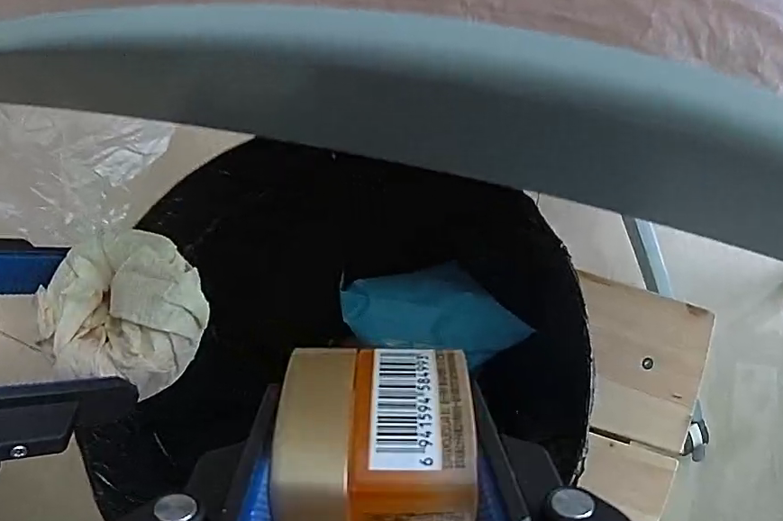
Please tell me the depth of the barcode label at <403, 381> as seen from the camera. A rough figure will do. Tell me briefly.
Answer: 11 centimetres.
